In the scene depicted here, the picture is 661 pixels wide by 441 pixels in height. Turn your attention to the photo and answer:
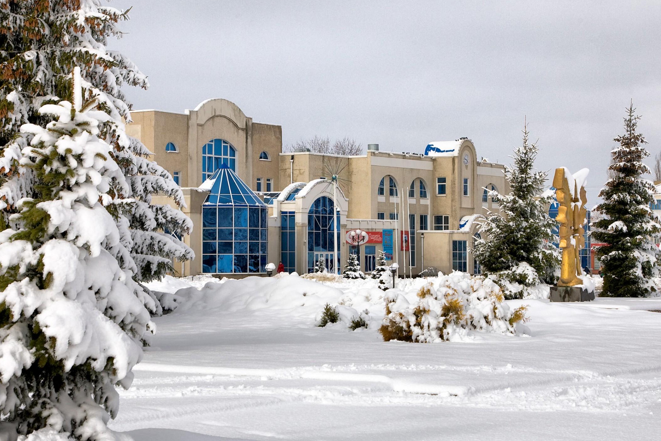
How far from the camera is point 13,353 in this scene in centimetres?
531

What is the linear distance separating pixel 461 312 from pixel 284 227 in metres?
41.2

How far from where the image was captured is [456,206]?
240 feet

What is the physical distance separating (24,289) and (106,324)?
0.53 metres

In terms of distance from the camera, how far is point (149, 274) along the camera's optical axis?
1990 centimetres

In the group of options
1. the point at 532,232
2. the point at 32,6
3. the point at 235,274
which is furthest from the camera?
the point at 235,274

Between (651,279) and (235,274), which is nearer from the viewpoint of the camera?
(651,279)

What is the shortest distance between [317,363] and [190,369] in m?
1.73

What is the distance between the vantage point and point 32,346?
548cm

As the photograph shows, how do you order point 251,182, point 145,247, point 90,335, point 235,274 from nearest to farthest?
point 90,335, point 145,247, point 235,274, point 251,182

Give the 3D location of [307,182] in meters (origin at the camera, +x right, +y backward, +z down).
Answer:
(-1.63, -64.39, -2.76)

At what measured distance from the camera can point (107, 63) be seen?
1546 centimetres

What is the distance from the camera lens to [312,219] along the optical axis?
5797 centimetres

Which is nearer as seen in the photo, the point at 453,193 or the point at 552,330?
the point at 552,330

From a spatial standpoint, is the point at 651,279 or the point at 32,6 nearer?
the point at 32,6

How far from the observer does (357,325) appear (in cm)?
1792

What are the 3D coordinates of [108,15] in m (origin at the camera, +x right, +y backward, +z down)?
(-4.10, -16.35, -3.78)

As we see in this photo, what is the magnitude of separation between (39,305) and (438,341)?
11.1 meters

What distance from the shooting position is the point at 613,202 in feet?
121

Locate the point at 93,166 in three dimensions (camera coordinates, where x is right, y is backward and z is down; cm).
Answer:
(-153, -578, -35)

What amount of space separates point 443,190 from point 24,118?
60.8m

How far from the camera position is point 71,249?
218 inches

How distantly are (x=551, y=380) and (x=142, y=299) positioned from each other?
16.7 ft
